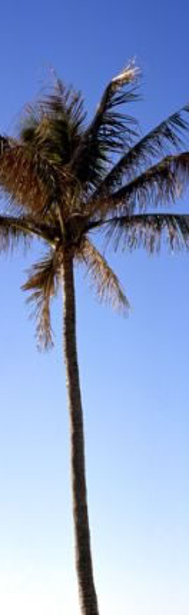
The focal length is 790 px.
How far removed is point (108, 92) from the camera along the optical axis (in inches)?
257

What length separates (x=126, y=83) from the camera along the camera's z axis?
546 centimetres

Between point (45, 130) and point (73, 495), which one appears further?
point (73, 495)

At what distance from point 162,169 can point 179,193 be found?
62 centimetres

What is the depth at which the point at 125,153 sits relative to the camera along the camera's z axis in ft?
31.8

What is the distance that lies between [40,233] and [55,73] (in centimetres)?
458

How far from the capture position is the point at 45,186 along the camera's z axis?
8.03 m

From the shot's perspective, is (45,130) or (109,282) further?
(109,282)

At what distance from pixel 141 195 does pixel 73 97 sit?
151 inches

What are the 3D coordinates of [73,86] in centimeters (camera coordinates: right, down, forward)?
(-13, -134, 517)

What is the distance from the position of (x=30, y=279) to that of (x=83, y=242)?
75 cm

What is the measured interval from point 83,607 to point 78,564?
22.4 inches

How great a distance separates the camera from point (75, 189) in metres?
8.90

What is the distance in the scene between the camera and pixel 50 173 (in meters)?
7.97

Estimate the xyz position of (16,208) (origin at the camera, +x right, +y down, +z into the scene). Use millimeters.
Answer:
(-789, -979, 8185)

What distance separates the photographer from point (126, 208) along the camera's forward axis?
9647 millimetres

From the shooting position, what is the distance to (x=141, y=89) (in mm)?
4955

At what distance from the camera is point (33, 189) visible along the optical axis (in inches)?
307

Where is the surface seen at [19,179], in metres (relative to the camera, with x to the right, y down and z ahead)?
(-0.68, -1.13, 7.33)

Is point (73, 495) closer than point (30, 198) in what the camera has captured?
No

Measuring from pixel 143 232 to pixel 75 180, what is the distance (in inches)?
51.3
